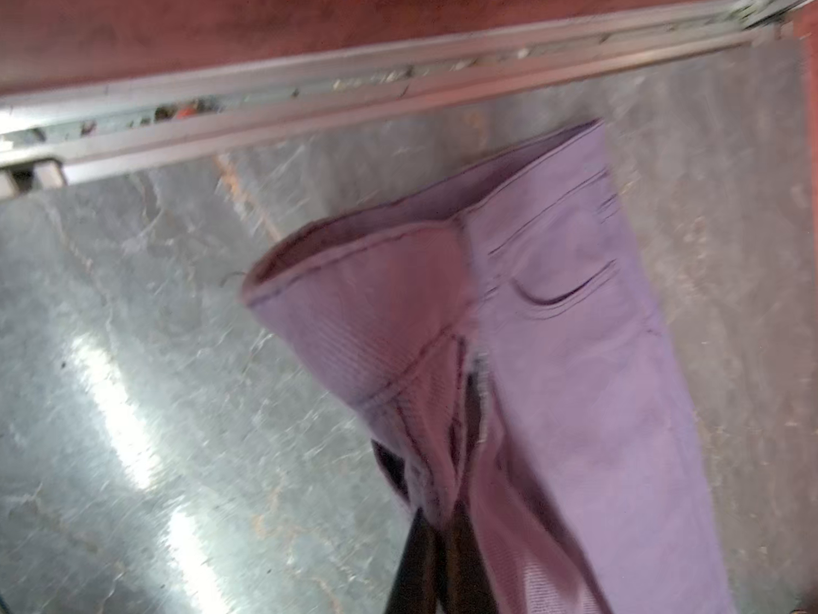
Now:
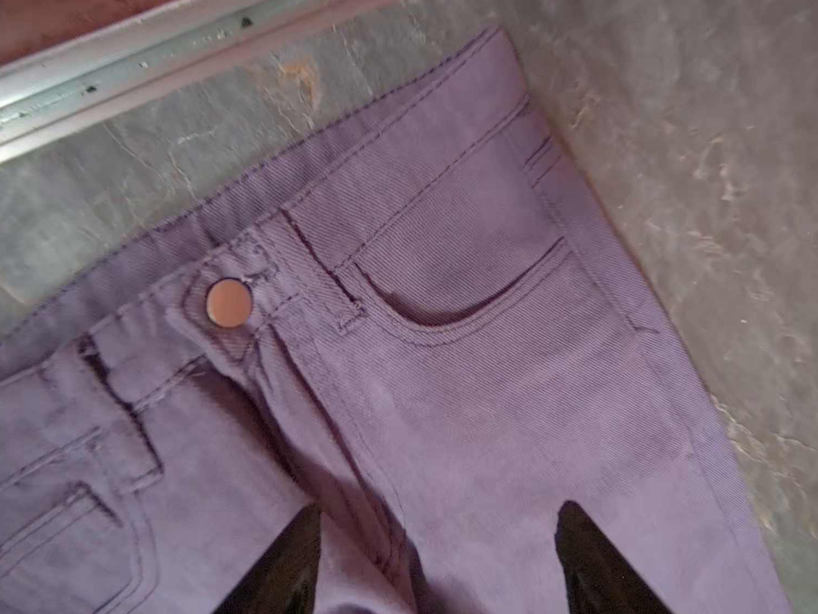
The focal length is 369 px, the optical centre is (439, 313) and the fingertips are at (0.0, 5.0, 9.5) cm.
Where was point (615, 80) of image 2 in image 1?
[649, 168]
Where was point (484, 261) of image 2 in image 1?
[568, 267]
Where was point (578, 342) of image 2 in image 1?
[614, 334]
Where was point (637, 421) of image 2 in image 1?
[643, 397]
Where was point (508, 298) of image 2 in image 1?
[578, 295]
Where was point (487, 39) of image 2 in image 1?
[596, 127]
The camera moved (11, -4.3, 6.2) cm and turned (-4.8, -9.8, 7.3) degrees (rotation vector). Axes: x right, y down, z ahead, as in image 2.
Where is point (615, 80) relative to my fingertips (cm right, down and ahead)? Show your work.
In image 1: (649, 168)
Lens distortion: small
Without the rotation = (649, 168) rotated by (4.8, 9.8, -7.3) degrees = (728, 75)
Shift in x = 728 - 615 = 113 px
Pixels from centre = 728 - 439 = 289 px
Depth = (focal length · move right - pixels from centre · move ahead) / shift = (369 · 11 - 289 · 6.2) / 113 = (4059 - 1791.8) / 113 = 2267.2 / 113 = 20.1 cm
Right of the camera ≈ 9.6 cm
Down from the camera ≈ -11.9 cm
Offset = (right, down, depth) - fingertips = (9.6, -11.9, 20.1) - (0.0, 5.0, 9.5) = (9.6, -16.9, 10.6) cm
Would the fingertips close on that exact spot? no
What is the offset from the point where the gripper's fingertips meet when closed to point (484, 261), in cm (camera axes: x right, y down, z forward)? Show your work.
In image 1: (568, 267)
Lens distortion: small
Without the rotation = (568, 267) rotated by (4.8, 9.8, -7.3) degrees = (637, 208)
Shift in x = 637 - 484 = 153 px
Pixels from centre = 637 - 439 = 198 px
Depth = (focal length · move right - pixels from centre · move ahead) / shift = (369 · 11 - 198 · 6.2) / 153 = (4059 - 1227.6) / 153 = 2831.4 / 153 = 18.5 cm
Right of the camera = (x - centre x) · depth / focal length = (484 - 439) · 18.5 / 369 = 2.3 cm
Down from the camera = (y - centre y) · depth / focal length = (261 - 313) · 18.5 / 369 = -2.6 cm
Offset = (right, down, depth) - fingertips = (2.3, -2.6, 18.5) - (0.0, 5.0, 9.5) = (2.3, -7.6, 9.0) cm
Would the fingertips close on that exact spot? no
